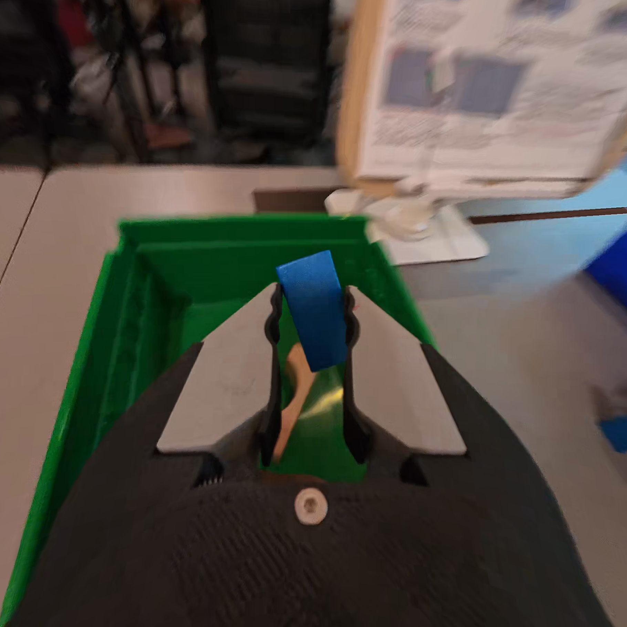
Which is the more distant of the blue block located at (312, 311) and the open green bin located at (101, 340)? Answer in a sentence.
Seen from the camera, of the blue block located at (312, 311) and the open green bin located at (101, 340) the further one is the open green bin.
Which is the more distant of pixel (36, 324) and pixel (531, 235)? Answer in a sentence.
Seen from the camera, of pixel (36, 324) and pixel (531, 235) the further one is pixel (531, 235).
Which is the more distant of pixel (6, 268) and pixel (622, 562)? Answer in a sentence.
Seen from the camera, of pixel (6, 268) and pixel (622, 562) the further one is pixel (6, 268).
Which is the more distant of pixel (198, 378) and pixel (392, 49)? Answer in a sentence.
Seen from the camera, of pixel (198, 378) and pixel (392, 49) the further one is pixel (392, 49).
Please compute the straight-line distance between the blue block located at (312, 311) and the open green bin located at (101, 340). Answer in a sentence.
The real-world distance between the blue block located at (312, 311) and the open green bin located at (101, 340) is approximately 131 mm.
